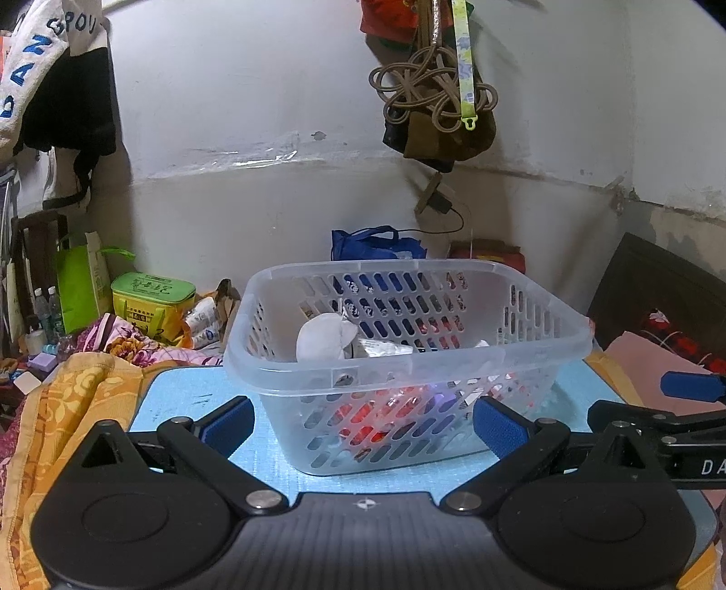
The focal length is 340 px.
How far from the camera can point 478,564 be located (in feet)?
0.140

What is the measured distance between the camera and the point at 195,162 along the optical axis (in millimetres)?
825

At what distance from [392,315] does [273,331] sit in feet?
0.432

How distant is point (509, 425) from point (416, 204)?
934 mm

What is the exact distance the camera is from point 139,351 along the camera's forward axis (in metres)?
0.771

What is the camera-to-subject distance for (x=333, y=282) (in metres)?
0.347

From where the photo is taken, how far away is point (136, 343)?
0.778 metres

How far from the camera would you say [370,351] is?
0.337 metres

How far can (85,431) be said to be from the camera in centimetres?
49.5

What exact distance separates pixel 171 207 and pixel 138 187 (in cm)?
14.5

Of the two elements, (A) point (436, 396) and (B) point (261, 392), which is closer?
(B) point (261, 392)

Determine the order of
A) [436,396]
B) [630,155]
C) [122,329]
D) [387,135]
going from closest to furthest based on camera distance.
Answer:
1. [436,396]
2. [387,135]
3. [122,329]
4. [630,155]

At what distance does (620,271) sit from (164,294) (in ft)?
5.093

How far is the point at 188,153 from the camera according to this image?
81.0 cm

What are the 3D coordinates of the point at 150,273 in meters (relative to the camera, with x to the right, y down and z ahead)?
(-0.701, -0.160, 0.953)

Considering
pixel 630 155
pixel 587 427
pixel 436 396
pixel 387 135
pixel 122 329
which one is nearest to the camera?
pixel 436 396

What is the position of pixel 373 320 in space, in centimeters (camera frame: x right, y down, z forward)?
(1.2, -0.2, 37.1)

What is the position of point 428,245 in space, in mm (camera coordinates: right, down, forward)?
(201, -235, 1008)

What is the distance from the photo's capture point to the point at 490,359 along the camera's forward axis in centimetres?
20.2

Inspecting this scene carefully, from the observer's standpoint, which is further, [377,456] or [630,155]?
[630,155]

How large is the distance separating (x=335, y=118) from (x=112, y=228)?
79.5 cm

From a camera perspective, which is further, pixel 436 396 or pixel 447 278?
pixel 447 278

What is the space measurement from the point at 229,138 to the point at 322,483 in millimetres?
927
